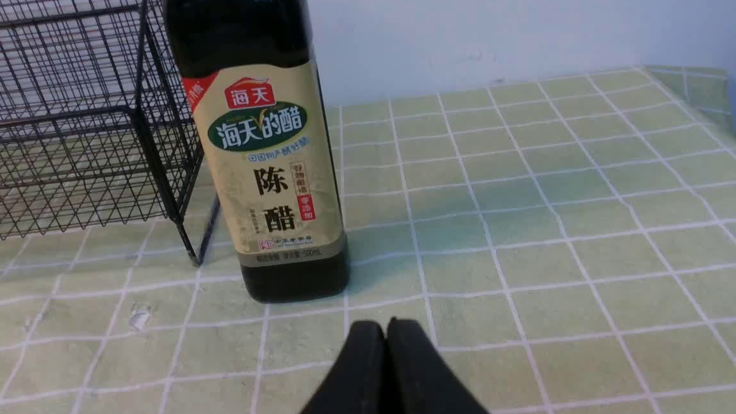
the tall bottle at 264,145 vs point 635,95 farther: Point 635,95.
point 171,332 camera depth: 0.344 m.
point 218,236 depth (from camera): 0.421 m.
